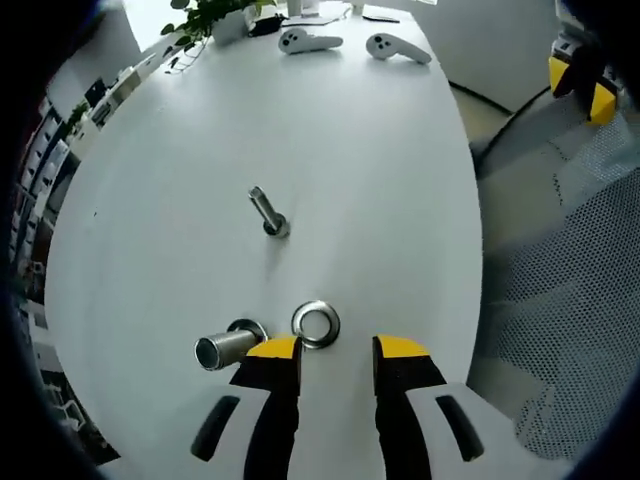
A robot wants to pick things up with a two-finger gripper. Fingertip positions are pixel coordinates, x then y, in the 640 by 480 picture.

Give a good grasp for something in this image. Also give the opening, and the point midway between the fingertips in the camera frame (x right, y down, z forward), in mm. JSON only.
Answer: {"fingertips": [[256, 224], [282, 207]], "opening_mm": 22, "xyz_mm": [-46, -19, 145]}

